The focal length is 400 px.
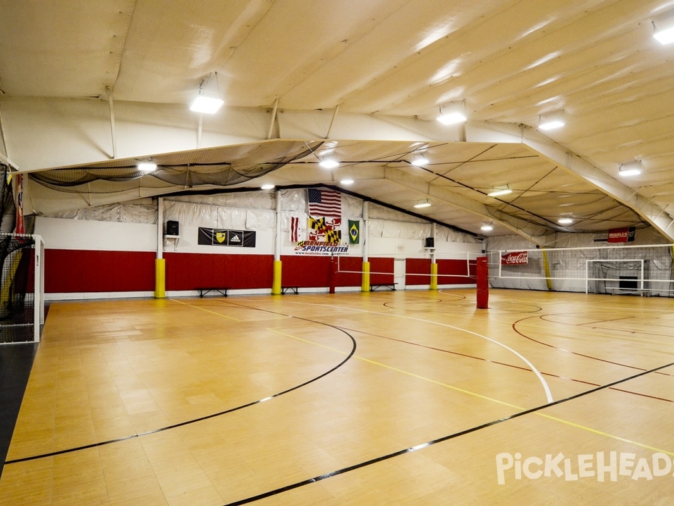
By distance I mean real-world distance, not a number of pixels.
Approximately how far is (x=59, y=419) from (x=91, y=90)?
544 centimetres

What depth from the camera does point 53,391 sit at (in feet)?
14.4

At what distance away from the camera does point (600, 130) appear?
33.7 ft

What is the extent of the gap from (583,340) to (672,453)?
5024mm

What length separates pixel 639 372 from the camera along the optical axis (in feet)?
17.0

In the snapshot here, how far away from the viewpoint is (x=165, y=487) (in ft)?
8.23

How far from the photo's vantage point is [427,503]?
2330 millimetres

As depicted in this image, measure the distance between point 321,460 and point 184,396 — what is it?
6.57 ft

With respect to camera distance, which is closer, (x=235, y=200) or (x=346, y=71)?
(x=346, y=71)

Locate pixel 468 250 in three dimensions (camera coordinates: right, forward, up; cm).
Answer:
(855, 2609, 14)

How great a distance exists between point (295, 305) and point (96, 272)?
7.54 metres

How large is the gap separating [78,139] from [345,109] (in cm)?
536

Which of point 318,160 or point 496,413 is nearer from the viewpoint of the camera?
point 496,413

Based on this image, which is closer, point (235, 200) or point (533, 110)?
point (533, 110)

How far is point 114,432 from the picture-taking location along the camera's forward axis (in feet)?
10.9

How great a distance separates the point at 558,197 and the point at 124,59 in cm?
1640

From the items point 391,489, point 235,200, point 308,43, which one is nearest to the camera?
point 391,489

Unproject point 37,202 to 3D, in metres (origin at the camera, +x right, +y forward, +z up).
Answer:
(-8.96, 12.22, 1.50)

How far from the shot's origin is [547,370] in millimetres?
5205

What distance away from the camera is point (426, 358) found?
19.4 feet

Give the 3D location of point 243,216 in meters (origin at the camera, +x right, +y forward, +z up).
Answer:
(-4.13, 17.91, 1.61)

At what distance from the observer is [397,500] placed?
2.35 meters

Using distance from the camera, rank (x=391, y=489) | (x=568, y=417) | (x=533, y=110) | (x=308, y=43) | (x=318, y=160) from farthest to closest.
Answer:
(x=318, y=160), (x=533, y=110), (x=308, y=43), (x=568, y=417), (x=391, y=489)
